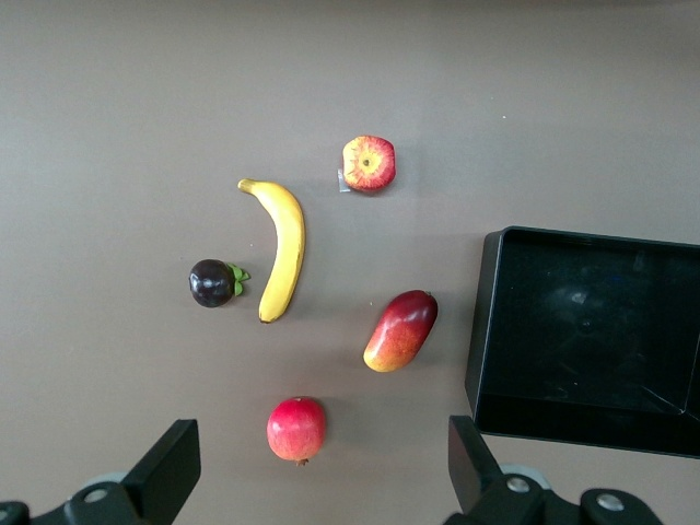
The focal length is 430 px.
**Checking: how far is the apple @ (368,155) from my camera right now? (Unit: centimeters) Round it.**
Depth: 50 centimeters.

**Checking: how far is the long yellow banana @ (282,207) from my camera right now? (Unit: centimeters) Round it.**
Depth: 54 centimeters.

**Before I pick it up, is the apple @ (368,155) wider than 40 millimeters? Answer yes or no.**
yes

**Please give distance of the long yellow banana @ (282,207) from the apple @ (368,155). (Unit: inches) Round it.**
About 5 inches.

